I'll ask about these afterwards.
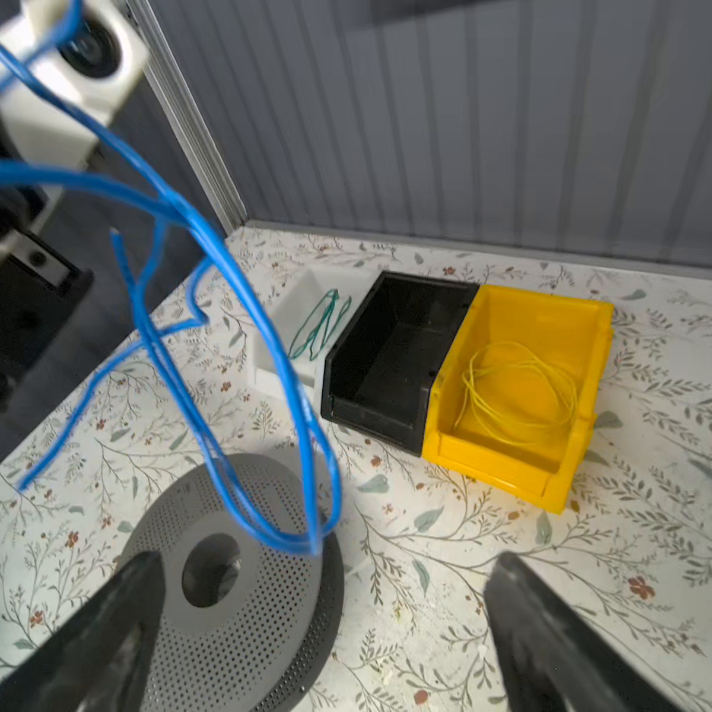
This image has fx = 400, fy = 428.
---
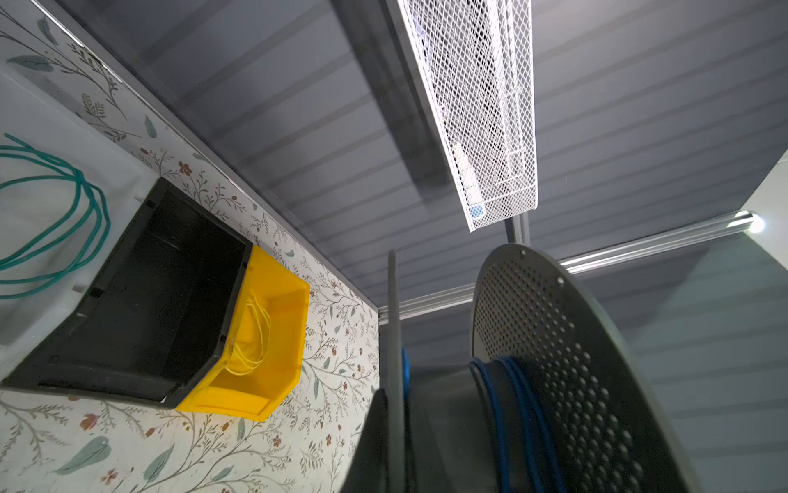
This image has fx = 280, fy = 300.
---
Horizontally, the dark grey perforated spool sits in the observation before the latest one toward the left.
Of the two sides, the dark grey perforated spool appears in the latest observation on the right.
